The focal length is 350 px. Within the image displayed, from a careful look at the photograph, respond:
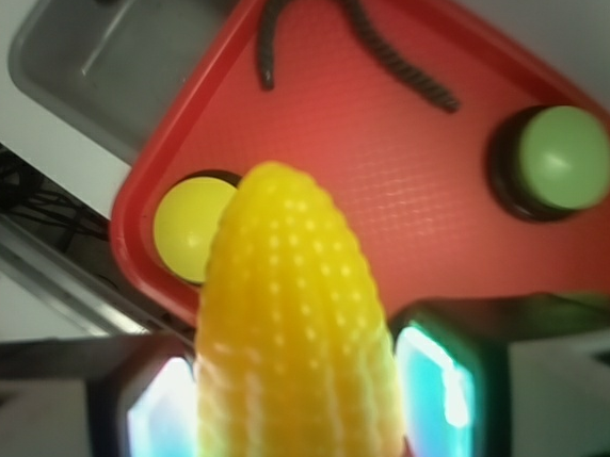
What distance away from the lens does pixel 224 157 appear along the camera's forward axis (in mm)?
256

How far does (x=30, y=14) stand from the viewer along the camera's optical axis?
263mm

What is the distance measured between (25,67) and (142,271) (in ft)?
0.67

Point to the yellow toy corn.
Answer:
(292, 331)

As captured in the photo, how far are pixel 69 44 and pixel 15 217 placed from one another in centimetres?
15.8

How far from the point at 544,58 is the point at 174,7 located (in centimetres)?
30.1

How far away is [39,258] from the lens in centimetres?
26.1

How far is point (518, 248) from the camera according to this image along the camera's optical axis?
0.842 ft

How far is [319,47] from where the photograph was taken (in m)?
0.26

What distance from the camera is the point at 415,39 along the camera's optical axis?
25.8cm

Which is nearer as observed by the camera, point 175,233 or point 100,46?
point 175,233

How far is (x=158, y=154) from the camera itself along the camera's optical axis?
0.808 feet

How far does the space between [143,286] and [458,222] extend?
0.23m

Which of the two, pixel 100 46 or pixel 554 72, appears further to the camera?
pixel 100 46

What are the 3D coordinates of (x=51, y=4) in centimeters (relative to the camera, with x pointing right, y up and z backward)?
(-21.2, 18.8, -26.5)

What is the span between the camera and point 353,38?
0.26 m

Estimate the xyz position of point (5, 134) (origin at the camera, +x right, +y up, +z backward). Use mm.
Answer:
(-245, 77, -264)

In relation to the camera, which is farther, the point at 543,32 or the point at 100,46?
the point at 100,46
